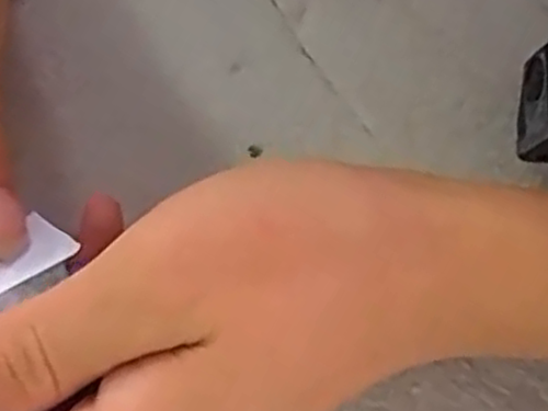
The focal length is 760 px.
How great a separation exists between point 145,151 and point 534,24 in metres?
0.13

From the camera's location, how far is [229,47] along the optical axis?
240mm

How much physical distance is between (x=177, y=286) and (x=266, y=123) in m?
0.10

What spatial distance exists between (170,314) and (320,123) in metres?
0.11

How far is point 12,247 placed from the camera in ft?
0.60

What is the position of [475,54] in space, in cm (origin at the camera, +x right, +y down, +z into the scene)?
(6.3, -4.7, 23.2)

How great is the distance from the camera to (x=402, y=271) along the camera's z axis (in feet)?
0.50

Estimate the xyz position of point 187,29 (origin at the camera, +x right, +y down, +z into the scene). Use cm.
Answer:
(-2.7, -5.5, 24.2)

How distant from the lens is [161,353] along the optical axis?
0.14m

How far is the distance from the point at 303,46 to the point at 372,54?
22 millimetres

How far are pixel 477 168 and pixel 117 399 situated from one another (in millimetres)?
126

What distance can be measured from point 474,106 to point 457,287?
88 millimetres

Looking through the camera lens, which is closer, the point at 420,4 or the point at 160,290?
the point at 160,290

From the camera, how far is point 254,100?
0.23 m

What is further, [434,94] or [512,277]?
[434,94]

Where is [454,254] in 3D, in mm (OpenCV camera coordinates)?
(37, 10, 153)

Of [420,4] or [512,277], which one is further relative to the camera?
[420,4]

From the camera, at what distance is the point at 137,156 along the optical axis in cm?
22.9

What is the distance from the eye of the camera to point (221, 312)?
13.9 cm

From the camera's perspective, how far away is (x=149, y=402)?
0.14m

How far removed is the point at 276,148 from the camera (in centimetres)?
22.9
